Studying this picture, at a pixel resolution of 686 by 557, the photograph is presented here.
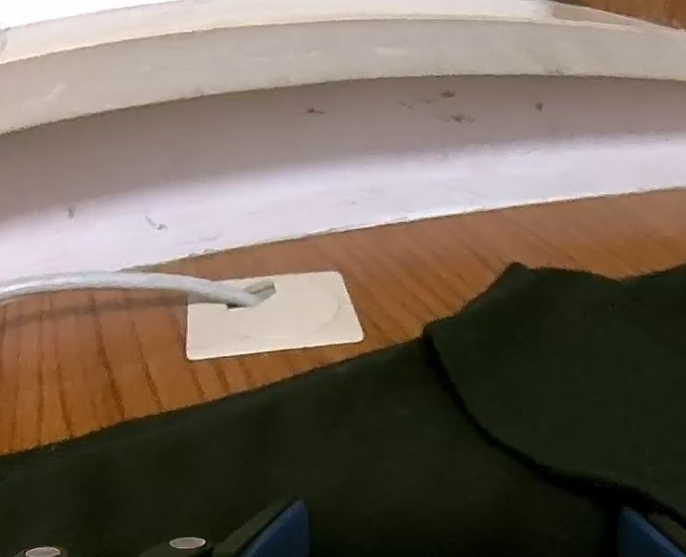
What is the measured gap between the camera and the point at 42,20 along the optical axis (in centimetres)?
30.0

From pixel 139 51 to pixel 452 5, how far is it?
16.4 cm

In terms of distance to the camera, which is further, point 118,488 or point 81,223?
point 81,223

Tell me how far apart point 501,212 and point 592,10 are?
155 millimetres

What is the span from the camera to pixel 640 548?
111 mm

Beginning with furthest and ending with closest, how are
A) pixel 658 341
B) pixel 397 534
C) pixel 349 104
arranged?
pixel 349 104 → pixel 658 341 → pixel 397 534

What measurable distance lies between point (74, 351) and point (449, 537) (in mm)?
169

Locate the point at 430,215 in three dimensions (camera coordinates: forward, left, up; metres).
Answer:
(0.353, -0.046, 0.034)

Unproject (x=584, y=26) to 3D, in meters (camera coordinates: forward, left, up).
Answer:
(0.292, -0.112, 0.126)

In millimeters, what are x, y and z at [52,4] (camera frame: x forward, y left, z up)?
(305, 157, 145)

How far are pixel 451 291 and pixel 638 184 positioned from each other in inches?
7.70

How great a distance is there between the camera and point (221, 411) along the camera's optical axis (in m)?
0.198

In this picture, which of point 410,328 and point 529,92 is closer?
point 410,328

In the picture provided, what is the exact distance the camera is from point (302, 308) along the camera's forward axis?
10.75 inches

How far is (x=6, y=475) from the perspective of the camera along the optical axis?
0.540 ft

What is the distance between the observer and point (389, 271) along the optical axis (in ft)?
0.988

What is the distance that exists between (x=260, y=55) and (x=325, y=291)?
10.3 centimetres

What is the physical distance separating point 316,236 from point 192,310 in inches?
3.26

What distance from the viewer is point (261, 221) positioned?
31.9 centimetres

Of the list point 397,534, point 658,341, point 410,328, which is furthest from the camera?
point 410,328

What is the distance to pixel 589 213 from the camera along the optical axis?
36.7 centimetres

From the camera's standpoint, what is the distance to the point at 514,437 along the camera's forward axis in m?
0.174

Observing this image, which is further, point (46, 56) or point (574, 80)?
point (574, 80)
